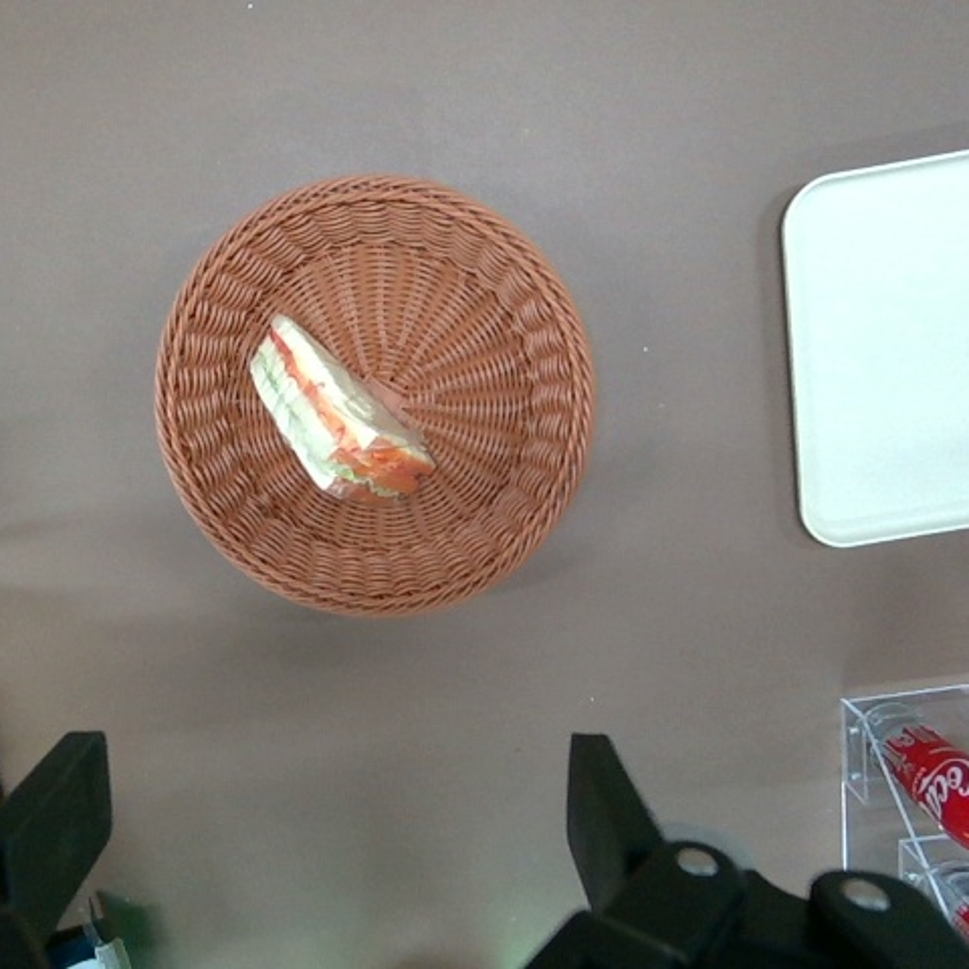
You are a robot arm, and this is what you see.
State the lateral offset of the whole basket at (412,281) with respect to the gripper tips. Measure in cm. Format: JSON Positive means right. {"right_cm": 2.1}
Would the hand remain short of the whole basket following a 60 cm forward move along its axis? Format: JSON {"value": false}
